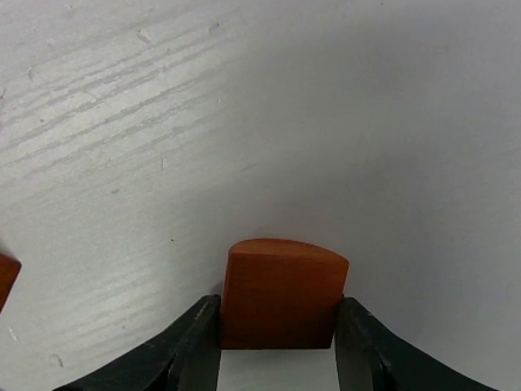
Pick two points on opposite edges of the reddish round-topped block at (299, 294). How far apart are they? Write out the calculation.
Physical size ~ 3.5 cm
Edges: (223, 294), (343, 294)
Size in the image = 343 - 223 = 120 px
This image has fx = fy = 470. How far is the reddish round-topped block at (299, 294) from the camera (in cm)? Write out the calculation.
Depth = focal length * physical size / size in the image = 470 * 3.5 / 120 = 13.7 cm
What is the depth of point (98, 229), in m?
0.141
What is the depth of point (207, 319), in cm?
12.3
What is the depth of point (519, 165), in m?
0.144
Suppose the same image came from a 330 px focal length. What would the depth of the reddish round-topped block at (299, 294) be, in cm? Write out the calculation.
Depth = focal length * physical size / size in the image = 330 * 3.5 / 120 = 9.6 cm
